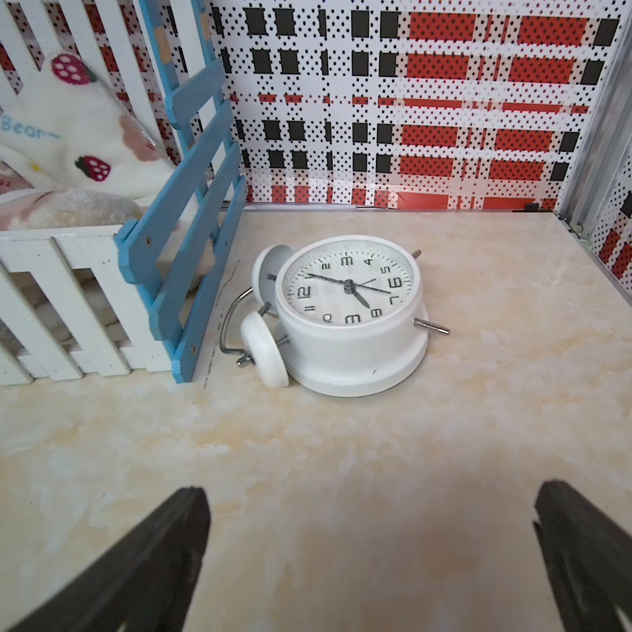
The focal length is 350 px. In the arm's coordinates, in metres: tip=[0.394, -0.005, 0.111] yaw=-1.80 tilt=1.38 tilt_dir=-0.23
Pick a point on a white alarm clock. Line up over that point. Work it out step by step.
White alarm clock: at (351, 312)
Going straight down, the gripper lands at: (364, 624)
Gap right in the image ~ -0.012 m
Gap up in the image ~ 0.137 m
Image right, in the arm's axes = (cos(yaw), sin(yaw)) = (cos(-1.80), sin(-1.80)) = (-0.227, -0.974)
Image up, in the arm's axes = (-sin(yaw), cos(yaw)) = (0.974, -0.227)
Move = gap right * image right + gap up * image up = -0.012 * (-0.227, -0.974) + 0.137 * (0.974, -0.227) = (0.136, -0.019) m
Target = tip + move = (0.394, -0.005) + (0.136, -0.019) = (0.530, -0.024) m
Length of the move = sqrt(0.136**2 + (-0.019)**2) = 0.137 m
Already lined up (within 0.02 m)? 0.137 >= 0.02, so no
